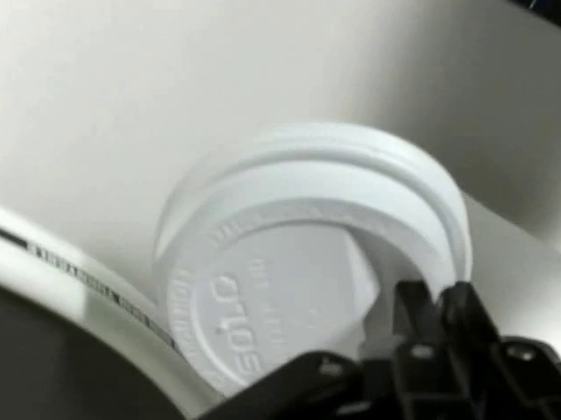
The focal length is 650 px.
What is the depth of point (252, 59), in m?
0.220
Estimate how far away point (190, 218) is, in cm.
14.5
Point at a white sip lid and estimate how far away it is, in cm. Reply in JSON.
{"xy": [311, 218], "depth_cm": 13.9}
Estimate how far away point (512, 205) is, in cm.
30.0
